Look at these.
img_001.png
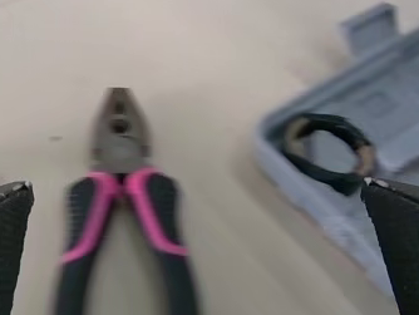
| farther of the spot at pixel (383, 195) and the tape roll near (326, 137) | tape roll near (326, 137) |
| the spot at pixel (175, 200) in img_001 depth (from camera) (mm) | 211 |
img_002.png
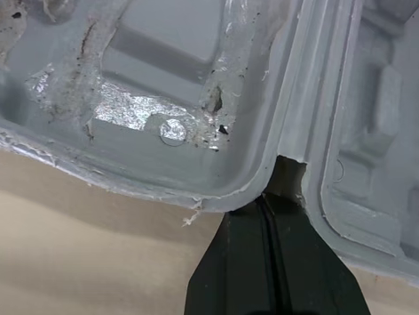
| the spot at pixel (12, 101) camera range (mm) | 83 |
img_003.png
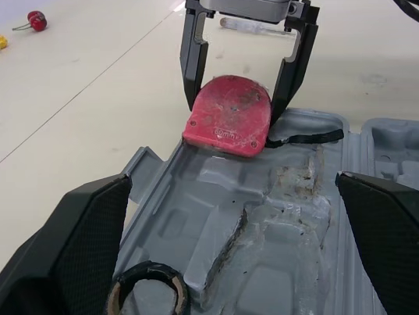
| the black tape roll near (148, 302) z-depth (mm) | 163 |
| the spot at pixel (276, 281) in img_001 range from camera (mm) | 219 |
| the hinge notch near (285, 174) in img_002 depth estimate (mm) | 90 |
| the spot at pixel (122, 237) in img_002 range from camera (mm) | 103 |
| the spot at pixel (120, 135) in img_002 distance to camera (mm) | 94 |
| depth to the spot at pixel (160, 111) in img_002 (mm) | 99 |
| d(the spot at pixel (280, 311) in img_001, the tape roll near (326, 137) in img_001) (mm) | 89 |
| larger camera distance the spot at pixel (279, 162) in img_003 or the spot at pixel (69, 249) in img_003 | spot at pixel (279, 162) in img_003 |
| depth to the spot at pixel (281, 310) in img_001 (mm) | 211 |
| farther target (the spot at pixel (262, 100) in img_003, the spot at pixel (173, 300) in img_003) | spot at pixel (262, 100) in img_003 |
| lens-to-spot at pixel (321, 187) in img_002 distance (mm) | 86 |
